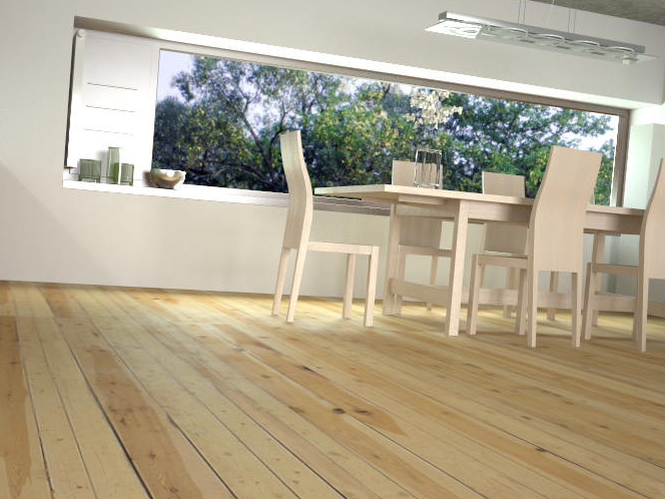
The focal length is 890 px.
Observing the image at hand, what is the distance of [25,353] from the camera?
10.1ft

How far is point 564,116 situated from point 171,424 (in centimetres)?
632

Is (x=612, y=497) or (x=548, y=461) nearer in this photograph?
(x=612, y=497)

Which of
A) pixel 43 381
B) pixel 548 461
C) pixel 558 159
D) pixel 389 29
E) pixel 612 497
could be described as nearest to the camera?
pixel 612 497

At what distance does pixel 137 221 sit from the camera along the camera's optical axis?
6.11 m

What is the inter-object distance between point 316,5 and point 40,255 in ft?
8.70

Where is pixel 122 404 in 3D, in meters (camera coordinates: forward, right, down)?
(2.39, -0.57, 0.42)

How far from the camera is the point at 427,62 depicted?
6.84 metres

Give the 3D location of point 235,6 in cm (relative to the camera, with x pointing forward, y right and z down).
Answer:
(628, -68, -172)

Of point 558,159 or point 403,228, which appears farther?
point 403,228

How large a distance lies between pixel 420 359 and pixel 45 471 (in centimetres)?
220

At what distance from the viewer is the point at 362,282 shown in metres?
6.74

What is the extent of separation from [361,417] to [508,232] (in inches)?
168

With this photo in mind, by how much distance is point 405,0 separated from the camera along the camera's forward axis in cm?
674

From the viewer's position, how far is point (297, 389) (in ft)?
9.24

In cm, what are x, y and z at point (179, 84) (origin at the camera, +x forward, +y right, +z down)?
(659, -114, -122)

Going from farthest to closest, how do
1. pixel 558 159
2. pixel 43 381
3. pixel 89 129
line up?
pixel 89 129, pixel 558 159, pixel 43 381

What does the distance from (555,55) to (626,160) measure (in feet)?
4.53

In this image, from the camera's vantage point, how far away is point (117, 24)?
6.07m

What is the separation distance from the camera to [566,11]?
7.26 meters

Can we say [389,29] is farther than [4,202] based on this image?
Yes

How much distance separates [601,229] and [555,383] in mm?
2232

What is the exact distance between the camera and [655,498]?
75.0 inches
